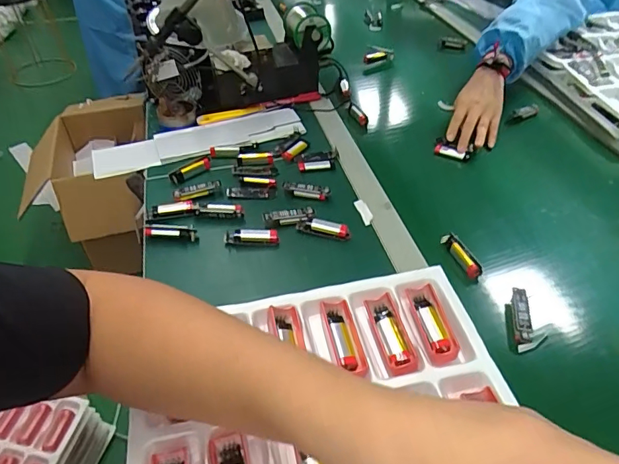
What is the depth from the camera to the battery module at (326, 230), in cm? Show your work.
Edges: (296, 225), (350, 236)
Actual size across the line of sight: about 7.2 cm
Size in pixels = sqrt((350 - 296)^2 + (236 - 225)^2) = 55 px
Focal length: about 460 px
Depth = focal length * actual size / size in pixels = 460 * 7.2 / 55 = 60.2 cm
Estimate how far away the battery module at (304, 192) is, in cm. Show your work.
Edges: (283, 187), (330, 194)
Actual size across the line of sight: about 6.8 cm
Size in pixels = sqrt((330 - 283)^2 + (194 - 187)^2) = 48 px
Depth = focal length * actual size / size in pixels = 460 * 6.8 / 48 = 65.2 cm
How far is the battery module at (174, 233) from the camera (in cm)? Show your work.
Edges: (143, 229), (197, 235)
Actual size across the line of sight: about 7.0 cm
Size in pixels = sqrt((197 - 143)^2 + (235 - 229)^2) = 54 px
Depth = focal length * actual size / size in pixels = 460 * 7.0 / 54 = 59.6 cm
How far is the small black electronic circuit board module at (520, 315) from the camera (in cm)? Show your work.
Edges: (519, 288), (524, 343)
Actual size across the line of sight: about 6.0 cm
Size in pixels = sqrt((524 - 519)^2 + (343 - 288)^2) = 55 px
Depth = focal length * actual size / size in pixels = 460 * 6.0 / 55 = 50.2 cm
